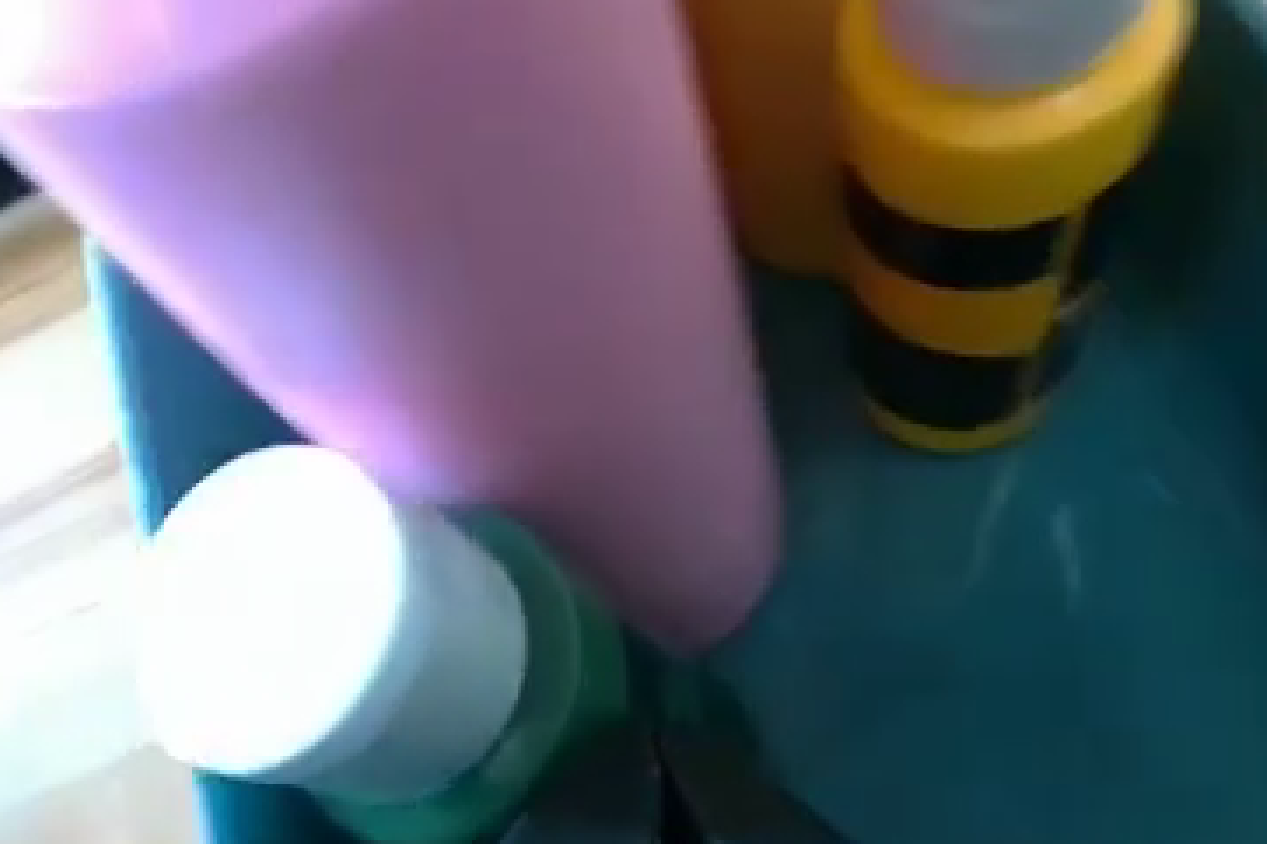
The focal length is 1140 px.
[request] If a banner gradually covered the image from the bottom up, which of the white cap at 337,625 or the pink bottle at 362,134 would be hidden first?
[reply] The white cap.
[request] To swap the pink bottle at 362,134 and the small yellow paint bottle at 1013,43, which way should someone at the camera slide the small yellow paint bottle at 1013,43, left or right?
[reply] Left.
[request] Put a dot at the midpoint of the pink bottle at 362,134 and the small yellow paint bottle at 1013,43: is the small yellow paint bottle at 1013,43 to the dot's left or right?
[reply] Right.
[request] Judging sizes from this photo as if everything were the same distance away, would you overestimate or underestimate the size of the small yellow paint bottle at 1013,43 relative to the pink bottle at 362,134?
[reply] Underestimate.
